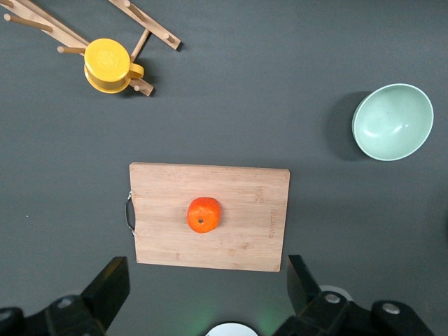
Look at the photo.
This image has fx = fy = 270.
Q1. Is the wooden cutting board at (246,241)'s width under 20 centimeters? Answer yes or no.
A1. No.

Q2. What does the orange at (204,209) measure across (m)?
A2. Around 0.064 meters.

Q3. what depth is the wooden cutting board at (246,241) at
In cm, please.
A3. Around 59.4 centimeters.

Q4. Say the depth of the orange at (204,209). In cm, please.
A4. Around 52.4 centimeters.

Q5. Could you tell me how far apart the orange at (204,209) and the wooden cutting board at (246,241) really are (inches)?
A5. Around 5.4 inches.

